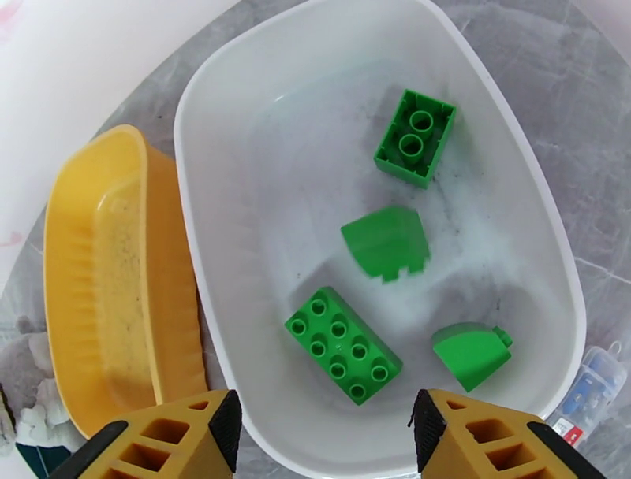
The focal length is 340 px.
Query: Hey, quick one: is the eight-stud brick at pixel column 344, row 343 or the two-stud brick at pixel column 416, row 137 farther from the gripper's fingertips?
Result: The two-stud brick
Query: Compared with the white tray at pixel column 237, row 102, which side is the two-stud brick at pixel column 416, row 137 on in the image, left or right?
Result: Right
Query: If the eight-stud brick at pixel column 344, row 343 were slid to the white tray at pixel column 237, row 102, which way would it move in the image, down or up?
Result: Up
